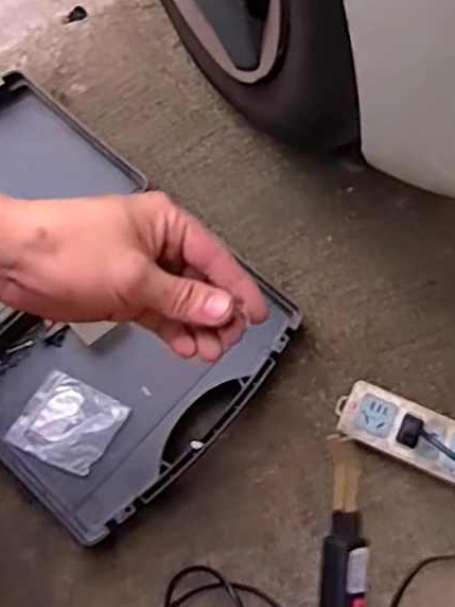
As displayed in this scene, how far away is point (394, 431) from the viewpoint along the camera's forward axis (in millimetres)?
619

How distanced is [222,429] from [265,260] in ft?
0.635

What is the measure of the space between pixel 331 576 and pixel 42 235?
0.359 meters

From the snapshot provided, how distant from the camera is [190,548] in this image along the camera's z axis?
635 millimetres

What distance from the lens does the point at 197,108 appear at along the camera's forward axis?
2.614ft

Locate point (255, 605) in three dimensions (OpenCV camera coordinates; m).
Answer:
(0.027, 0.277, 0.620)

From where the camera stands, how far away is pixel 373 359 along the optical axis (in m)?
0.678

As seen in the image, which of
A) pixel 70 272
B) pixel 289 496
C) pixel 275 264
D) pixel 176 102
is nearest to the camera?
pixel 70 272

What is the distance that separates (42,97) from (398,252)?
1.465ft

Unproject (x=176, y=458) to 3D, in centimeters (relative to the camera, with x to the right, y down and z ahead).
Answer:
(-4.5, 14.3, 62.6)

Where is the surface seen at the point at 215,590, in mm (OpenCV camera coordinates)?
(-9, 265, 627)

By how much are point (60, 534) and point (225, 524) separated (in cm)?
15.3

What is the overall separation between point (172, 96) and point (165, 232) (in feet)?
1.649

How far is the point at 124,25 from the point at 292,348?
0.476 m

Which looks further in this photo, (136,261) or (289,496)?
(289,496)

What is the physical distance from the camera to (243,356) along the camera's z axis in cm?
68.2

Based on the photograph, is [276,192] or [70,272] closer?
[70,272]

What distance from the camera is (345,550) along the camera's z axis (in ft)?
1.698

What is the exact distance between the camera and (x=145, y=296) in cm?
33.1

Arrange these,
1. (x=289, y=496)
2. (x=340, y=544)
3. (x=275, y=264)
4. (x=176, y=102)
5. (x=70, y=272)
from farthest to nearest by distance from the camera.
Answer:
(x=176, y=102), (x=275, y=264), (x=289, y=496), (x=340, y=544), (x=70, y=272)

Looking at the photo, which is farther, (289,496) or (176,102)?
(176,102)

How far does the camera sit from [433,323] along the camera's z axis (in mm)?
687

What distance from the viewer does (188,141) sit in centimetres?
78.4
